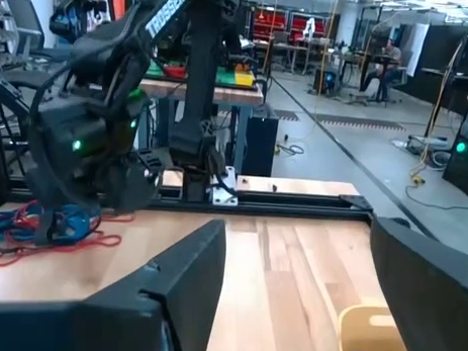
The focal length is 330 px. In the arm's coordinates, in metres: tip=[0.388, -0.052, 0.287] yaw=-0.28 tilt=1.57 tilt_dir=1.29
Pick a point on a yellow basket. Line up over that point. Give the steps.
Yellow basket: at (368, 332)
Spot straight below the gripper: below the picture
Error right in the picture ≈ 0.145 m
Error up in the picture ≈ 0.198 m
Picture right, in the arm's axes = (cos(yaw), sin(yaw)) = (cos(-0.28), sin(-0.28)) = (0.961, -0.276)
Picture up, in the arm's axes = (-sin(yaw), cos(yaw)) = (0.276, 0.961)
Move = error right · picture right + error up · picture up = 0.145 · (0.961, -0.276) + 0.198 · (0.276, 0.961) = (0.194, 0.150) m
New position = tip + move = (0.388, -0.052) + (0.194, 0.150) = (0.582, 0.098) m
Distance to move = √(0.194² + 0.150²) = 0.245 m
Lined up before the move (within 0.02 m)? 0.245 ≥ 0.02, so no
